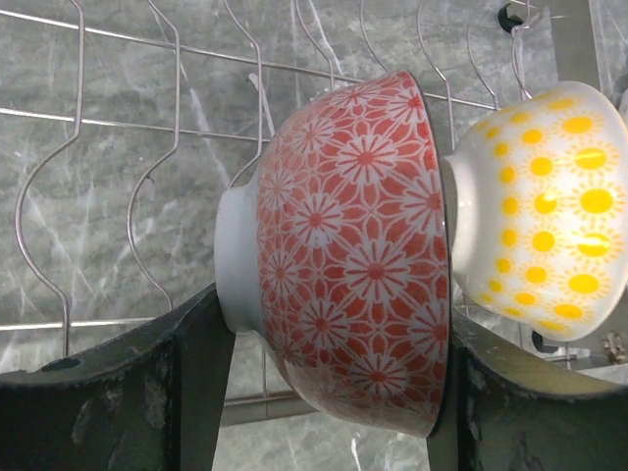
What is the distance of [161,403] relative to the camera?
8.6 centimetres

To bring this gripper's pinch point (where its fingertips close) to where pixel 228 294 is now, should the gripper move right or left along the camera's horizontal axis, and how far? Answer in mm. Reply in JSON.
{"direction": "left", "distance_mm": 28}

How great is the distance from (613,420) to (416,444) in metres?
0.247

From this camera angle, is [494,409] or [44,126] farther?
[44,126]

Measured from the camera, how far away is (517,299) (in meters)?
0.173

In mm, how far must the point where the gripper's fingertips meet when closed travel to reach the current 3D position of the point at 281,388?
114

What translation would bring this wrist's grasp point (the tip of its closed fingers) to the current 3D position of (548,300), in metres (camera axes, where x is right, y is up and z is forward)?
(0.091, -0.008, 0.017)

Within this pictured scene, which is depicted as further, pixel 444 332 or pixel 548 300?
pixel 548 300

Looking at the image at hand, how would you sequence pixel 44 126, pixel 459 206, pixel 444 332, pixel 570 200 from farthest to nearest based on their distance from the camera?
pixel 44 126, pixel 459 206, pixel 570 200, pixel 444 332

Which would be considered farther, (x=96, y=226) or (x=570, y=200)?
(x=96, y=226)

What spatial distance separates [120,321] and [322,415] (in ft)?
0.398

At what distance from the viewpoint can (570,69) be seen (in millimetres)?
278

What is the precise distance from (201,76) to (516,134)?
17.7 cm

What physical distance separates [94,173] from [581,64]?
1.005 ft

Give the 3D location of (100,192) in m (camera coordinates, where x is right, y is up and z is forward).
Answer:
(-0.108, 0.022, 0.223)

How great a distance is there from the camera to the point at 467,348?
0.085 metres

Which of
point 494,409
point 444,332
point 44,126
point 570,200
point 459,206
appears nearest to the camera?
point 494,409

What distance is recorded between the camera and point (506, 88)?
0.335 m

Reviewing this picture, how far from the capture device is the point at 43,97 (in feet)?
0.723

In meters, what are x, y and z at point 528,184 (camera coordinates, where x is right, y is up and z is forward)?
(0.082, 0.019, 0.157)

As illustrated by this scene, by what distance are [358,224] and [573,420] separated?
54mm

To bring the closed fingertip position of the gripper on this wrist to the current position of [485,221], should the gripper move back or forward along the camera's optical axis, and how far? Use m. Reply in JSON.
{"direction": "forward", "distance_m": 0.020}

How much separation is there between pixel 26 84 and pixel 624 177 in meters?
0.270

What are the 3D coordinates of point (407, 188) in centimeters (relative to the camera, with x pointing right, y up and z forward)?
(2.0, 1.0, 8.8)

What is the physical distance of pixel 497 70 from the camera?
1.098ft

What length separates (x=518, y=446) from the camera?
0.192 ft

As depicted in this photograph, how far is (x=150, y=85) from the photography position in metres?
0.239
